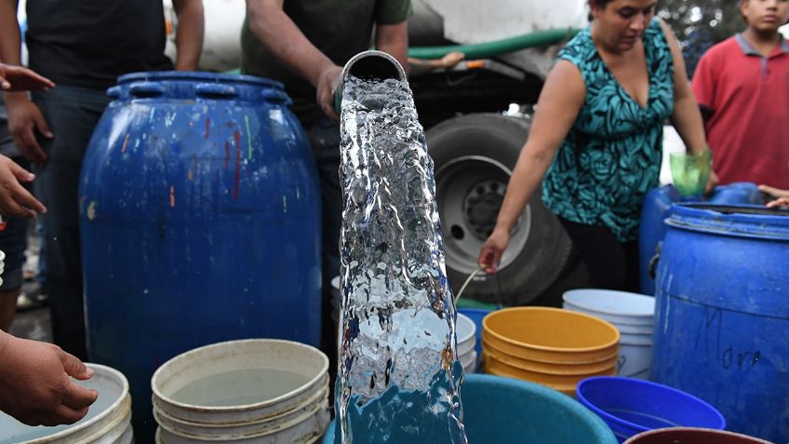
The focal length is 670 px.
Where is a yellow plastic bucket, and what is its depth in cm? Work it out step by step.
Position in the image: (551, 335)
Edge pixels: (483, 327), (618, 343)
Span in pixels = √((618 − 483)² + (343 − 327)²) = 136 px
Physical span ≈ 31.9 cm
Distance = focal length × physical span ÷ span in pixels = 670 × 31.9 ÷ 136 = 157.2 cm
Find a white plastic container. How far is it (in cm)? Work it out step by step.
Position in the image: (244, 393)
Edge pixels: (154, 400), (327, 387)
Span in pixels = √((327 − 154)² + (400 − 387)²) = 173 px
Physical span ≈ 32.4 cm
Distance = focal length × physical span ÷ span in pixels = 670 × 32.4 ÷ 173 = 125.5 cm
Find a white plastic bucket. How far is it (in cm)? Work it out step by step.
Position in the image: (612, 305)
Edge pixels: (562, 297), (654, 313)
Span in pixels = √((654 − 562)² + (313 − 297)²) = 93 px
Physical span ≈ 24.4 cm
Distance = focal length × physical span ÷ span in pixels = 670 × 24.4 ÷ 93 = 175.8 cm
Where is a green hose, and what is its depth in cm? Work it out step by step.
Position in the image: (496, 45)
Edge pixels: (408, 56), (578, 30)
Span in pixels = √((578 − 408)² + (56 − 30)²) = 172 px
Physical span ≈ 69.4 cm
Distance = focal length × physical span ÷ span in pixels = 670 × 69.4 ÷ 172 = 270.3 cm
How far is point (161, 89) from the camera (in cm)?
138.2
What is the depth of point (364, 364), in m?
1.016
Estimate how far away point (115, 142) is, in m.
1.368
